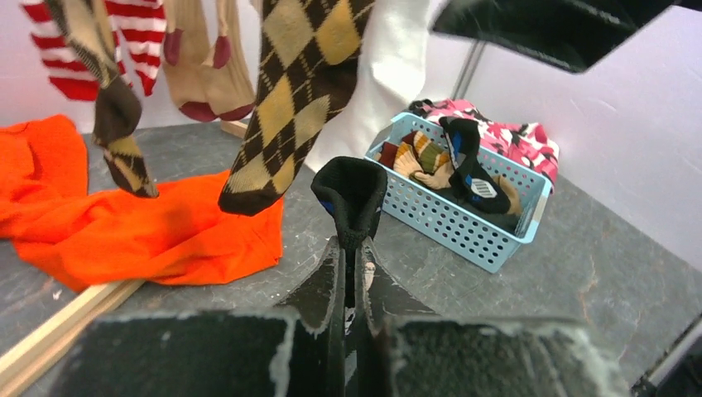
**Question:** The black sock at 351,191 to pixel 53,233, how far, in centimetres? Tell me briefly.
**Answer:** The Euclidean distance from the black sock at 351,191 to pixel 53,233 measures 40.1 cm.

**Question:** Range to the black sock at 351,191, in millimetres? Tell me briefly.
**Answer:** Along the camera's viewing axis, the black sock at 351,191 is 170 mm out.

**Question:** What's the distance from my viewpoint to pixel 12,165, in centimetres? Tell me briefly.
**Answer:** Pixel 12,165 appears at a camera distance of 45.5 cm.

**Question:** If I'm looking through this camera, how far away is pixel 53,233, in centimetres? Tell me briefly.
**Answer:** Pixel 53,233 appears at a camera distance of 39.0 cm.

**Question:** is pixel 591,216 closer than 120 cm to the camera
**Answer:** yes

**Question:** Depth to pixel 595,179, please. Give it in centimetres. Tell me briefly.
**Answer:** The z-distance from the camera to pixel 595,179 is 79.7 cm.

